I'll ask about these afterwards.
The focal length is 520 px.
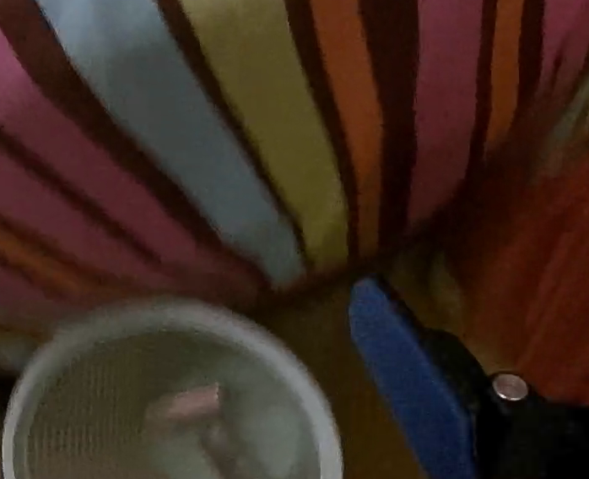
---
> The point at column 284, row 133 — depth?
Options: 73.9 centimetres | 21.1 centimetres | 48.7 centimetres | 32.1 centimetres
21.1 centimetres
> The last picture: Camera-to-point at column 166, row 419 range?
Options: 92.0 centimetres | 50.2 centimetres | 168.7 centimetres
50.2 centimetres
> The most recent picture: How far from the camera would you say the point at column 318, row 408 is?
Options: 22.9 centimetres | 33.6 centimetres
33.6 centimetres
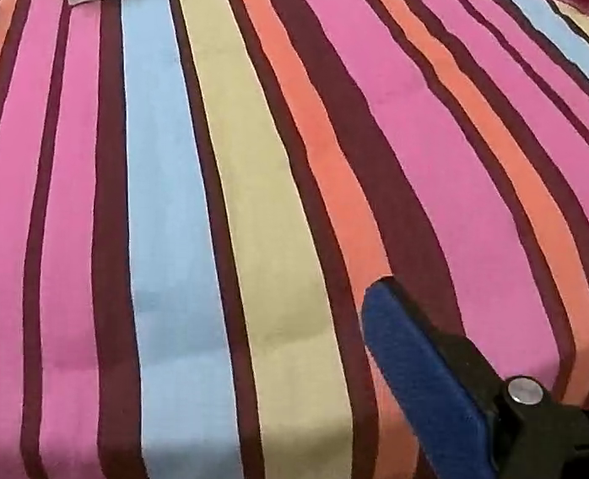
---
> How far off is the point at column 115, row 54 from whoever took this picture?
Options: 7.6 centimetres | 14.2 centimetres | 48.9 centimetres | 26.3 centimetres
26.3 centimetres
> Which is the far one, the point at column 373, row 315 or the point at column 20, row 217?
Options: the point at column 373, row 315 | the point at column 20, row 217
the point at column 20, row 217
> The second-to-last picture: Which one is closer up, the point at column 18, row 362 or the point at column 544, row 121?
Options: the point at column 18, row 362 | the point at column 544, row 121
the point at column 544, row 121
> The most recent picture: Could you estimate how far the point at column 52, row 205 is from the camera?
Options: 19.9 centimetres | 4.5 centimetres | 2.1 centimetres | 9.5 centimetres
19.9 centimetres
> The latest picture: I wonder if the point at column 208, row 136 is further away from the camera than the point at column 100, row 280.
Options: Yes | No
Yes
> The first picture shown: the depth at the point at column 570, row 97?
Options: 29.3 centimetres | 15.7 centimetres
29.3 centimetres
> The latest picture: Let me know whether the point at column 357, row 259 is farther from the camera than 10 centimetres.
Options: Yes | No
Yes
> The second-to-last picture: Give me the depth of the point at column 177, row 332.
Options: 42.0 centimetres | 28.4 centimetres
42.0 centimetres
